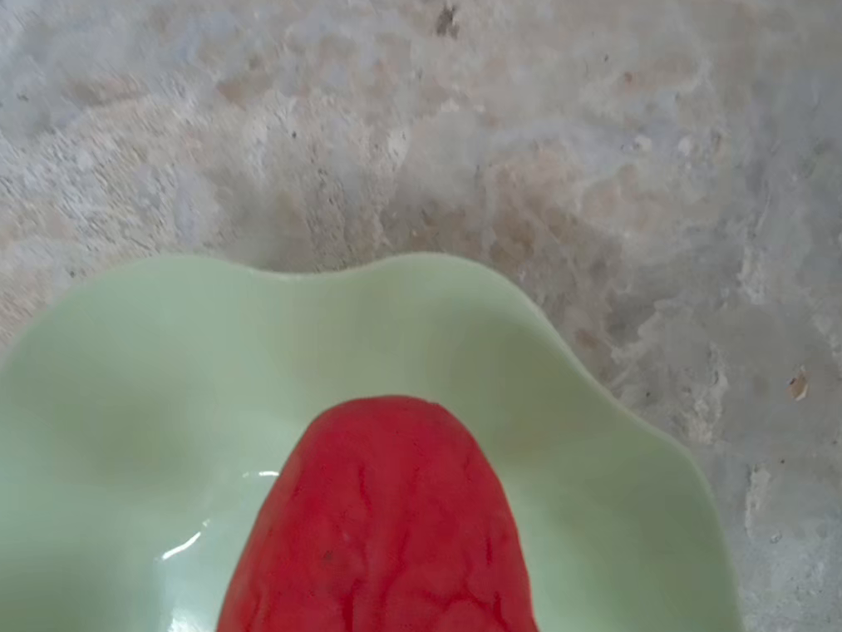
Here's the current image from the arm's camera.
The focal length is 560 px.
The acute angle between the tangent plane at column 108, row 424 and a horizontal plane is 48°.
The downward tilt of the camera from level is 80°.
